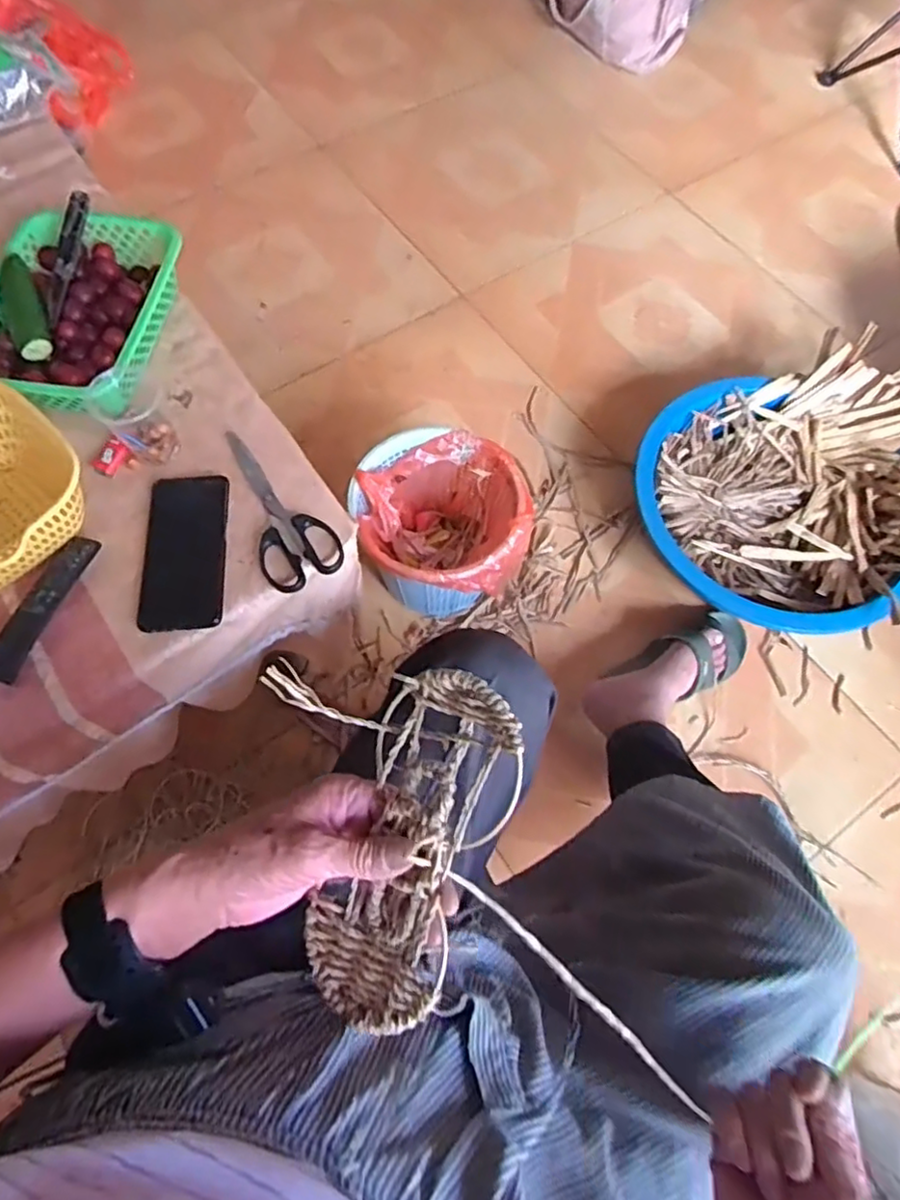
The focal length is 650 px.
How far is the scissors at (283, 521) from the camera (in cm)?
64.6
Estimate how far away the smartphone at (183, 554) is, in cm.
62.2
